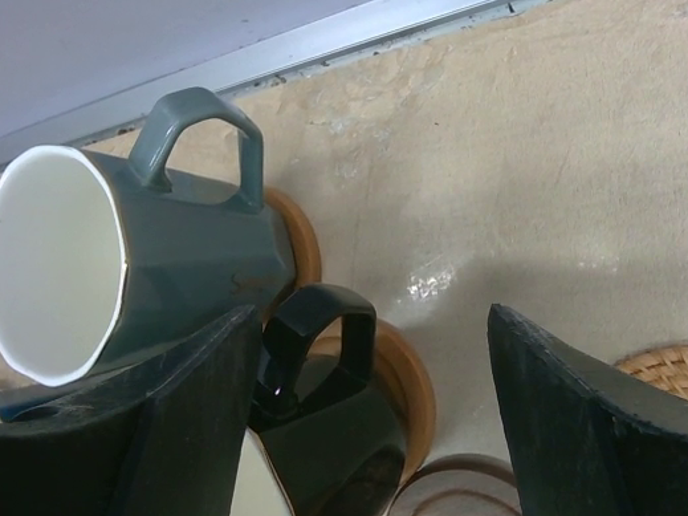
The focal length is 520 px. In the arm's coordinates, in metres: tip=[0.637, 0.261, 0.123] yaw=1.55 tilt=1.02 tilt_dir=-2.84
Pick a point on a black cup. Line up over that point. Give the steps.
Black cup: pixel (329, 429)
Going straight down, the gripper lands at: (474, 307)
Gap right in the picture ≈ -0.027 m
Gap up in the picture ≈ -0.039 m
Picture right, in the arm's axes = (cos(yaw), sin(yaw)) = (cos(1.55), sin(1.55)) = (0.021, 1.000)
Picture up, in the arm's axes = (-sin(yaw), cos(yaw)) = (-1.000, 0.021)
Move = gap right * picture right + gap up * picture up = -0.027 * (0.021, 1.000) + (-0.039) * (-1.000, 0.021) = (0.038, -0.028) m
New position = tip + move = (0.637, 0.261) + (0.038, -0.028) = (0.675, 0.233) m
Distance to move = sqrt(0.038^2 + (-0.028)^2) = 0.047 m
Lined up before the move (within 0.02 m)? 0.047 >= 0.02, so no
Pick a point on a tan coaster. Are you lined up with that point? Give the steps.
Tan coaster: pixel (455, 515)
Going straight down, the gripper lands at: (474, 307)
Gap right in the picture ≈ -0.009 m
Gap up in the picture ≈ -0.092 m
Picture right, in the arm's axes = (cos(yaw), sin(yaw)) = (cos(1.55), sin(1.55)) = (0.021, 1.000)
Picture up, in the arm's axes = (-sin(yaw), cos(yaw)) = (-1.000, 0.021)
Move = gap right * picture right + gap up * picture up = -0.009 * (0.021, 1.000) + (-0.092) * (-1.000, 0.021) = (0.092, -0.011) m
New position = tip + move = (0.637, 0.261) + (0.092, -0.011) = (0.729, 0.250) m
Distance to move = sqrt(0.092^2 + (-0.011)^2) = 0.093 m
Lined up (within 0.02 m)? 0.093 >= 0.02, so no
